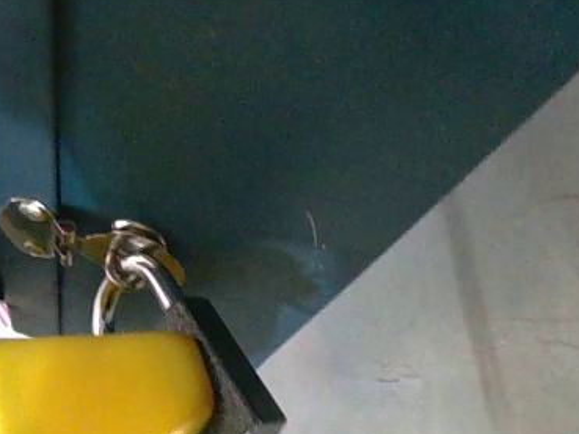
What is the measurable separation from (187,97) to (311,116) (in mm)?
16

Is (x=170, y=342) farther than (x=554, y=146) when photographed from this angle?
No

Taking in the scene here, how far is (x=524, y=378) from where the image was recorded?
0.134m

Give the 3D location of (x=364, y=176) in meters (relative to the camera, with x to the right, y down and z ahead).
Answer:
(0.011, -0.006, 0.091)

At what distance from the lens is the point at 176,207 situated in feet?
0.349

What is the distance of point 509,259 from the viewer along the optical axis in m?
0.148

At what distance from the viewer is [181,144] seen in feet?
0.299

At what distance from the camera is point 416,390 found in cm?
16.0

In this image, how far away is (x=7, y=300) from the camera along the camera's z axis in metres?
0.161

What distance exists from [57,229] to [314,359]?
0.372 ft

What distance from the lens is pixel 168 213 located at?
0.356 ft

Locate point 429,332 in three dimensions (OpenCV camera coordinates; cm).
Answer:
(3.6, 3.1, 16.3)

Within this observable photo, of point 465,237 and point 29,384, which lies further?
point 465,237

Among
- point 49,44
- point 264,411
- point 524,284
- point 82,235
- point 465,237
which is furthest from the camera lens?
point 465,237

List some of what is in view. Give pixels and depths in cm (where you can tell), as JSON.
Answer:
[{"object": "blue painted tin", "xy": [331, 61]}, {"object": "padlock", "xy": [234, 409], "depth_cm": 9.5}]

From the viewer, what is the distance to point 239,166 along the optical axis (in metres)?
0.094

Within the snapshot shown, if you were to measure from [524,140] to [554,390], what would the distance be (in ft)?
0.199

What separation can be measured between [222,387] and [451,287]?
8.3cm
